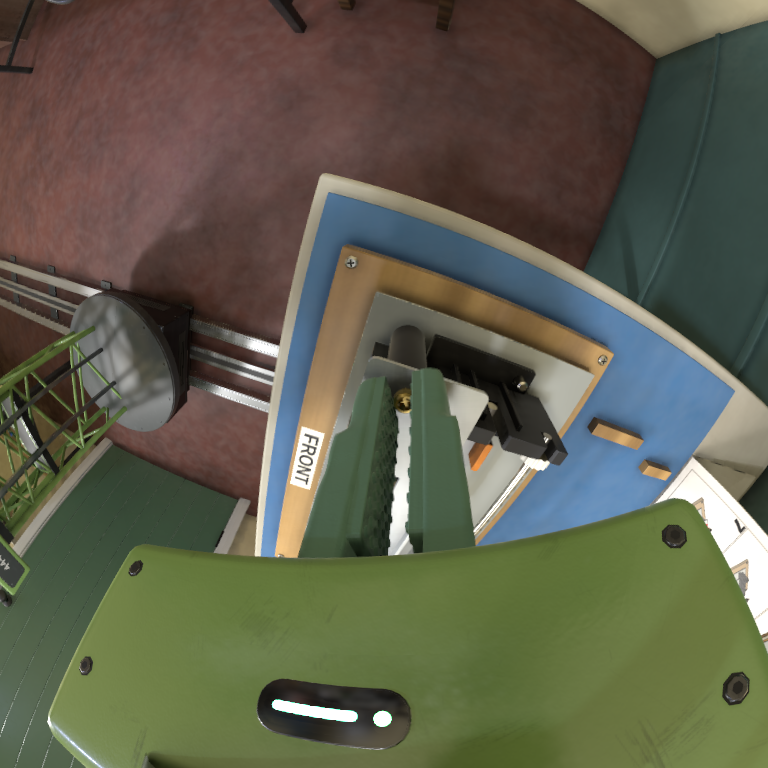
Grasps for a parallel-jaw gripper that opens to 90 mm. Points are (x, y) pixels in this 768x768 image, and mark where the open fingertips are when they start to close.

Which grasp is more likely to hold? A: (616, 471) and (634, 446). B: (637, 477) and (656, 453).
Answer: B

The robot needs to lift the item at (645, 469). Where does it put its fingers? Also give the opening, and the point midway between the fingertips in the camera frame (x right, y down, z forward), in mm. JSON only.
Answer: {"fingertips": [[642, 480], [664, 453]], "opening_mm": 33, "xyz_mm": [242, 75, 238]}

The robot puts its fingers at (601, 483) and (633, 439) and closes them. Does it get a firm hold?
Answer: No

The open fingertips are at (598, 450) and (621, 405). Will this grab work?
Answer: Yes

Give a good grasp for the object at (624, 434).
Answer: [[603, 447], [627, 414]]

